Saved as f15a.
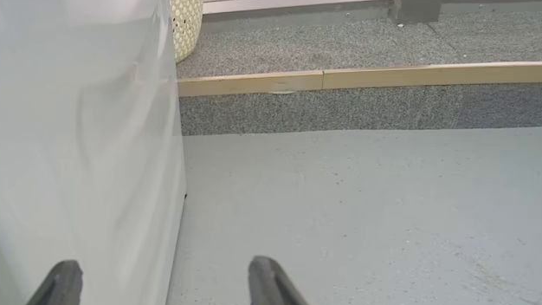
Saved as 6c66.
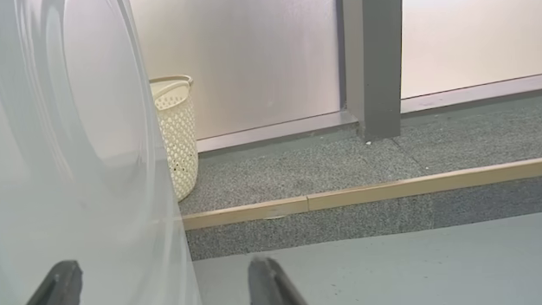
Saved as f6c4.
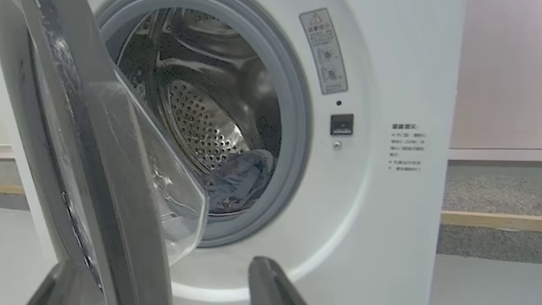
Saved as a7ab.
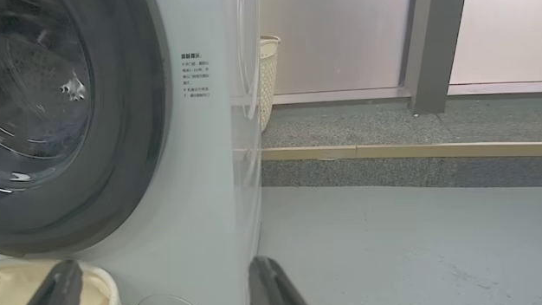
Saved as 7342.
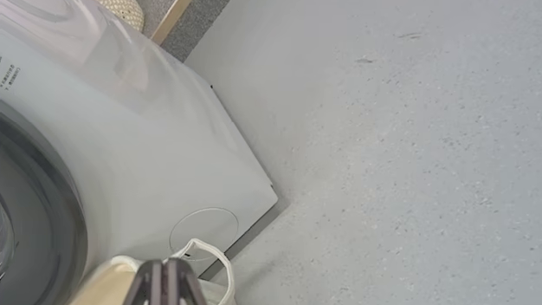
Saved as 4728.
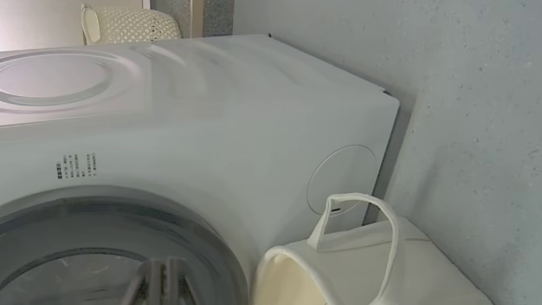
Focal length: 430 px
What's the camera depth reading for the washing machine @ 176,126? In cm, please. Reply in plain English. It's about 50.2 cm away.
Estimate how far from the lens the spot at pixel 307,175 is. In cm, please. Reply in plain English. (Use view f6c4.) Roughly 51.2 cm.
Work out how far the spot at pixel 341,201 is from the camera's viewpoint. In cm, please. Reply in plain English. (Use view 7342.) 62.8 cm from the camera.
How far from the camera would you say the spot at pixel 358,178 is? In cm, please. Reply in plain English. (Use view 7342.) 63.2 cm.
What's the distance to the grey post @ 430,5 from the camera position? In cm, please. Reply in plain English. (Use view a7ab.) Depth: 127.2 cm.
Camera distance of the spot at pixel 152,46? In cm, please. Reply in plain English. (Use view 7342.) I'd estimate 84.8 cm.
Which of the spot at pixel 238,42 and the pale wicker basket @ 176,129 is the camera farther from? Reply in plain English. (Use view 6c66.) I'd go with the spot at pixel 238,42.
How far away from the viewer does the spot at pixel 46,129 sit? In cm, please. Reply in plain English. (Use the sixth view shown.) It's 44.8 cm away.
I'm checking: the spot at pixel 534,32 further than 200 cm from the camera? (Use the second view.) nope
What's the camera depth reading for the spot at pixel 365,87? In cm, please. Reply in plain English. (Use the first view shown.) I'd say 83.5 cm.
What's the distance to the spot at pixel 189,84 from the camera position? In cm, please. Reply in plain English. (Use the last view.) The camera is 63.6 cm from the spot at pixel 189,84.
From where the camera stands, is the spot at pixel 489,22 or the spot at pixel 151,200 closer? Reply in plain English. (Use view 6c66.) The spot at pixel 151,200.
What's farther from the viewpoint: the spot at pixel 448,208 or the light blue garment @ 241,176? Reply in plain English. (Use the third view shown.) The spot at pixel 448,208 sits farther back.
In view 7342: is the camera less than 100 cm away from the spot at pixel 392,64 yep
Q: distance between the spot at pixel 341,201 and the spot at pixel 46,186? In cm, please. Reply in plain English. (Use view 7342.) Roughly 39.3 cm in a straight line.
